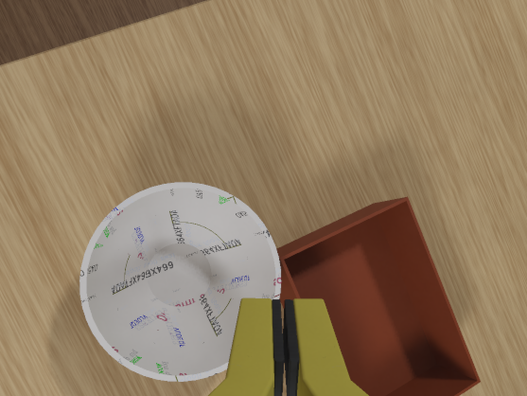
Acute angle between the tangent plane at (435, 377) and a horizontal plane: 90°
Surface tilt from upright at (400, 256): 0°
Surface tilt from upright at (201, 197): 25°
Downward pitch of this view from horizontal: 73°
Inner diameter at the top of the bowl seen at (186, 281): 11 centimetres
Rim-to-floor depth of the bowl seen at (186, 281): 6 centimetres
